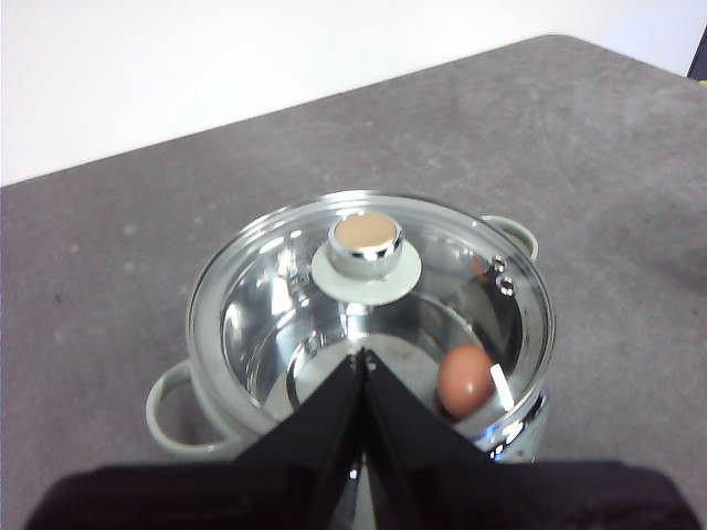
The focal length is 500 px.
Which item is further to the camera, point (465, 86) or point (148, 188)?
point (465, 86)

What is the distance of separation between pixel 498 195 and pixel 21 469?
571 mm

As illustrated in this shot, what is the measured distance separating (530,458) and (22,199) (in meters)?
0.695

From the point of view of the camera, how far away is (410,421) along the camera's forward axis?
3.58 inches

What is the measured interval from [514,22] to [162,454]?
1.015 m

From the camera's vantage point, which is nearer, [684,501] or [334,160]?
[684,501]

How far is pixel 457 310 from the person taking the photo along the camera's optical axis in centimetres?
41.1

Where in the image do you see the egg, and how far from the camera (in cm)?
[464, 379], 34.3 cm

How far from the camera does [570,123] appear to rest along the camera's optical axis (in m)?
0.780

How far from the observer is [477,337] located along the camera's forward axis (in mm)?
395

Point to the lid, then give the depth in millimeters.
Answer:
[370, 299], 300 millimeters

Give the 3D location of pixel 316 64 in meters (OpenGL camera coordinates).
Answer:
(-0.077, 0.340, -0.849)

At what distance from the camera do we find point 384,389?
10.5 centimetres

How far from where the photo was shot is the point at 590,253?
1.848ft

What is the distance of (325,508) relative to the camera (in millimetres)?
79

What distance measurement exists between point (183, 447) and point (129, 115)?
1.990 ft

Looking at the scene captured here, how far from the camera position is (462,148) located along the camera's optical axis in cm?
73.7

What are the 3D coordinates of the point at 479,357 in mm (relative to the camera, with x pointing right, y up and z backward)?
(83, -65, -354)

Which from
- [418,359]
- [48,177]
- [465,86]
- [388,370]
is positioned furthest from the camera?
[465,86]
